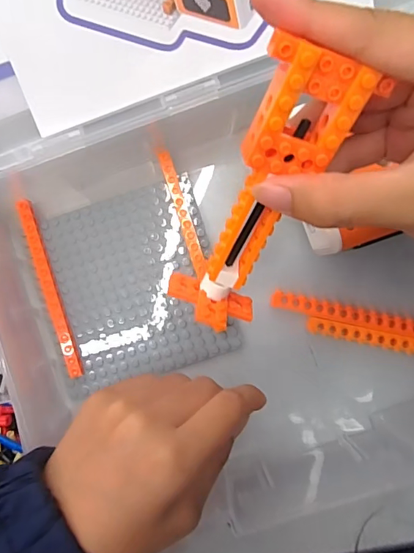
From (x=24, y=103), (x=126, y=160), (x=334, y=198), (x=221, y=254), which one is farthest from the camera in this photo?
(x=126, y=160)

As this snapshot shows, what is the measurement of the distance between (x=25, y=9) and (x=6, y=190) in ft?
0.387

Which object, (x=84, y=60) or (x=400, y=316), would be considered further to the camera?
(x=400, y=316)

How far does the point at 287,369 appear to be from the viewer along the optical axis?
0.316 m

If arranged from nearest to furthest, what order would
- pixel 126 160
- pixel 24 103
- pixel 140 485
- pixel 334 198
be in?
1. pixel 334 198
2. pixel 140 485
3. pixel 24 103
4. pixel 126 160

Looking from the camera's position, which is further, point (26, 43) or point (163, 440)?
point (26, 43)

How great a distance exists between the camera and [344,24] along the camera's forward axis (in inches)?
6.25

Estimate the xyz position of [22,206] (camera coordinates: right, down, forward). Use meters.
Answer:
(-0.128, -0.048, 0.296)

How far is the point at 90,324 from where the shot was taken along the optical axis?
0.306 metres

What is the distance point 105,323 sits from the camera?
1.006 ft

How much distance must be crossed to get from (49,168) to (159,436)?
0.203m

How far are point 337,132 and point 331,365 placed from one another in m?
0.183

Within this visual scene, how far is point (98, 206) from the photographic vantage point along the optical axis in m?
0.309

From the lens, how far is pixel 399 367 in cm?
31.9

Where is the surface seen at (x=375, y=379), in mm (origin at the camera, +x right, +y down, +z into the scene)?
(112, 70, 320)

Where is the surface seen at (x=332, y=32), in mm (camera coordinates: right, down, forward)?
(42, -84, 161)

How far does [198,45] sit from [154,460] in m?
0.218

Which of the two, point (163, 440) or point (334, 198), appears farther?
point (163, 440)

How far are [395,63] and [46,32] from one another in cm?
17.5

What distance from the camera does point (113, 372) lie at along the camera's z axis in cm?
30.8

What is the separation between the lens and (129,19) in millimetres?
238

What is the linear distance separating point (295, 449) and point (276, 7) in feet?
0.853

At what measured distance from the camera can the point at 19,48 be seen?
0.763ft
